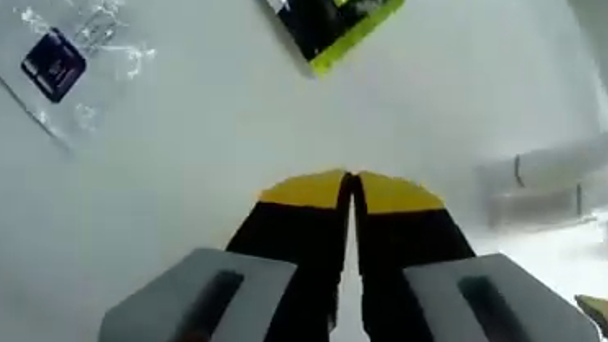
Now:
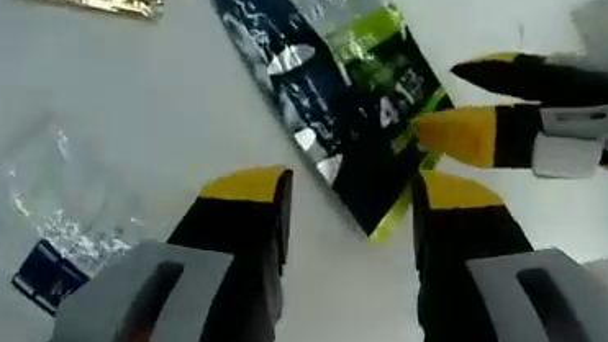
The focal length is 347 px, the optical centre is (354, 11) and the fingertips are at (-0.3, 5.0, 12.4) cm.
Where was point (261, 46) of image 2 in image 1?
out of view
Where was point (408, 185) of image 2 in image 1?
[347, 34]
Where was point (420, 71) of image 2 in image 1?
out of view
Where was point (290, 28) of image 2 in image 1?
out of view
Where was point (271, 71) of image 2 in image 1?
out of view
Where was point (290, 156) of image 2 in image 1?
out of view
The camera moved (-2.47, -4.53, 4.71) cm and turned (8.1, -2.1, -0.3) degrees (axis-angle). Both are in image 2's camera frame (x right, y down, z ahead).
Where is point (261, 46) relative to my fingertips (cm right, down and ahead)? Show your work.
Match in image 1: out of view, so can't triangulate
Depth ≈ 14.5 cm
Right of the camera = (x - centre x) × depth / focal length = (261 - 354) × 14.5 / 347 = -3.9 cm
Down from the camera = (y - centre y) × depth / focal length = (46 - 11) × 14.5 / 347 = 1.5 cm
Offset = (right, down, depth) - fingertips = (-3.9, 1.5, 14.5) - (-0.3, 5.0, 12.4) = (-3.6, -3.5, 2.1) cm
Between the fingers? no
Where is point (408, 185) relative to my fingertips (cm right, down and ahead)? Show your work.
Match in image 1: (347, 34)
Lens distortion: too large to triangulate
Depth ≈ 16.1 cm
Right of the camera ≈ 2.8 cm
Down from the camera ≈ 9.0 cm
Offset = (right, down, depth) - fingertips = (2.8, 9.0, 16.1) - (-0.3, 5.0, 12.4) = (3.1, 4.0, 3.7) cm
Between the fingers? no
